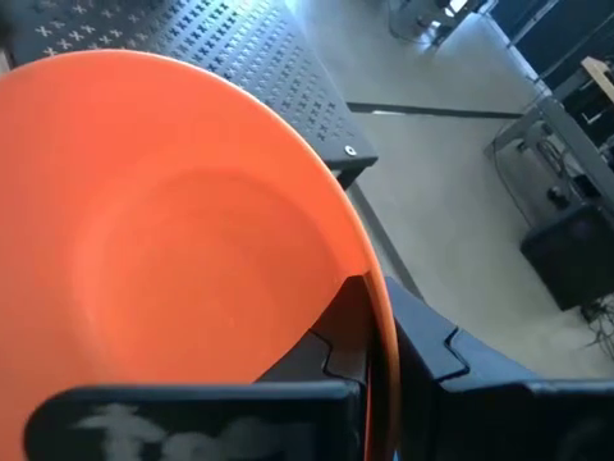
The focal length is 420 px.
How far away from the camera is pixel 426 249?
1.968 meters

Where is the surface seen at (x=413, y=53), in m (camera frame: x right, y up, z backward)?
(0.839, 1.387, -3.178)

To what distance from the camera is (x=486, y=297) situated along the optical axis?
6.598ft

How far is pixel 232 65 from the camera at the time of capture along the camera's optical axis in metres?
0.308

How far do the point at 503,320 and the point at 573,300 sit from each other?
0.639 metres

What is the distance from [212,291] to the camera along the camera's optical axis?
0.145m

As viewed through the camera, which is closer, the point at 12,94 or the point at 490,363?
the point at 490,363

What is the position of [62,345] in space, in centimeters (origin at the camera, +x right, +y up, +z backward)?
(-7.7, -3.6, -13.7)

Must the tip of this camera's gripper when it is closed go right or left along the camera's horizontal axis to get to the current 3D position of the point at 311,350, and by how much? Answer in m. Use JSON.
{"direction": "left", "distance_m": 0.018}

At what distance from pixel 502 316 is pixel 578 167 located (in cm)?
135.8

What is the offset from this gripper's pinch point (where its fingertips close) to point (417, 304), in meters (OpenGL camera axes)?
(0.004, 0.002, 0.021)

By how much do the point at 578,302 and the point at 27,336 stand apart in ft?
8.898

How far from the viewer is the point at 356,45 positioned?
2753mm

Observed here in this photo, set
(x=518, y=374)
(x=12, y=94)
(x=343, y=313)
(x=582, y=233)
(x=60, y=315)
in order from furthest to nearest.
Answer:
(x=582, y=233) > (x=60, y=315) > (x=12, y=94) > (x=343, y=313) > (x=518, y=374)

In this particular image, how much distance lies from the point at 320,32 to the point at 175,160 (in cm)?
272.6

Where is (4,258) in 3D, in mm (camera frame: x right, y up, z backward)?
(-91, -8, -132)

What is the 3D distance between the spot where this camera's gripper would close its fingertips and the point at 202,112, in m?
0.069

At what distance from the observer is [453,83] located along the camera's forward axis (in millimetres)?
3258

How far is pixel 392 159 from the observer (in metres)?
2.229

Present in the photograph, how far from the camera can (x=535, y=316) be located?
2138mm

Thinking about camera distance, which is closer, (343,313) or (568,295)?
(343,313)

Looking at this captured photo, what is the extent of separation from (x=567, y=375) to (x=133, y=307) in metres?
2.425

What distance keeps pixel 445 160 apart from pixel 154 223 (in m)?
2.601

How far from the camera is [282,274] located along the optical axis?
0.137m

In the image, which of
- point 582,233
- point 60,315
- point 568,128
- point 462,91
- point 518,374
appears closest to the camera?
point 518,374

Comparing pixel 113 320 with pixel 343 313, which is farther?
pixel 113 320

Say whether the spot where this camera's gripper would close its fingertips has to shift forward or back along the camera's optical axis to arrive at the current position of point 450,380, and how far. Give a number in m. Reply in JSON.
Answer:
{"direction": "back", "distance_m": 0.050}
